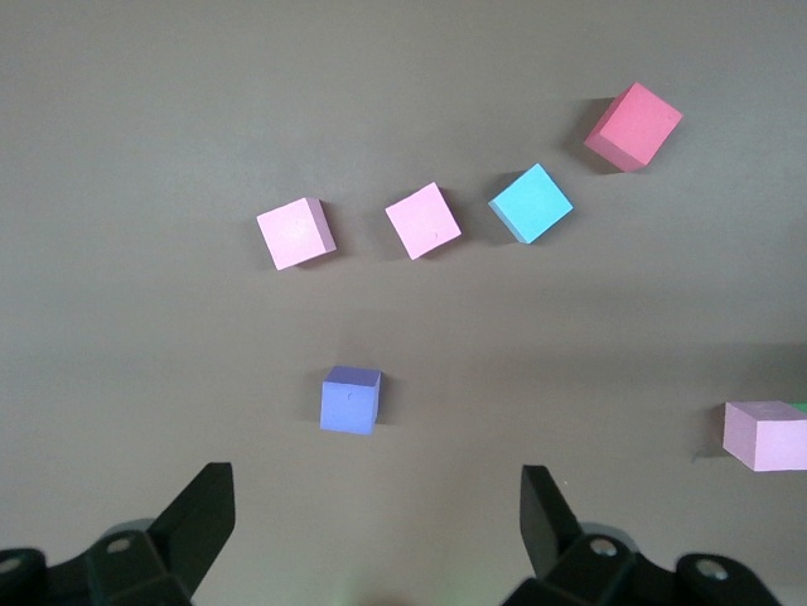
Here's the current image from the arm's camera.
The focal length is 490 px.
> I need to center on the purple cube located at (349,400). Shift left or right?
left
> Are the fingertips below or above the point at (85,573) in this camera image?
above
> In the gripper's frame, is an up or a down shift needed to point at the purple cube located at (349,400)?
down
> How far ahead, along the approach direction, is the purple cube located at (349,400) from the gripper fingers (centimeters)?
39.1
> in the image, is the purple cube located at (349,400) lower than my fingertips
no
